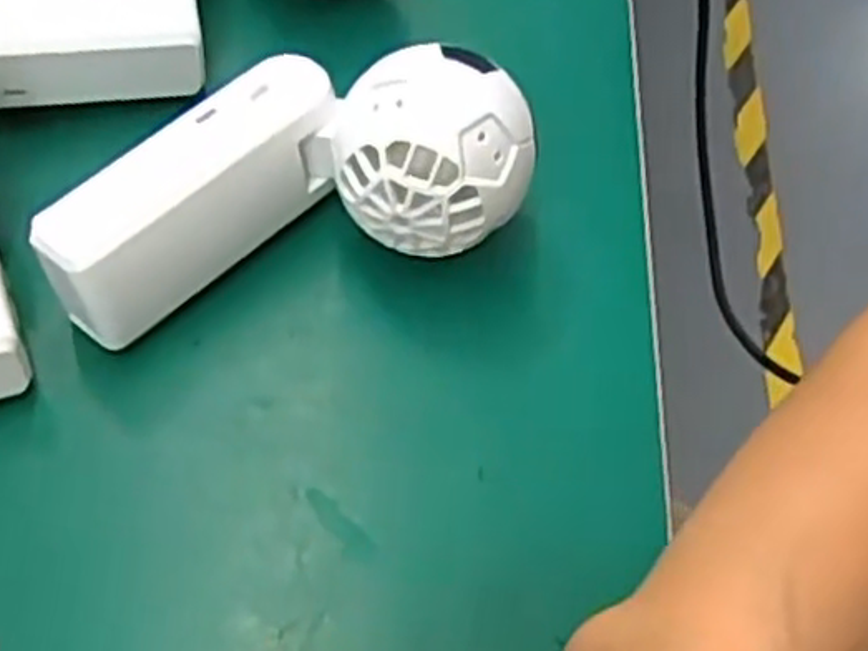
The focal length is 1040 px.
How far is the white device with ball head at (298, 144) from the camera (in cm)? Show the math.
Edge pixels: (33, 250), (528, 110)
Real size: about 16.4 cm
Size in the image = sqrt((528 - 33)^2 + (250 - 110)^2) = 514 px
Depth = focal length * real size / size in the image = 1040 * 16.4 / 514 = 33.2 cm
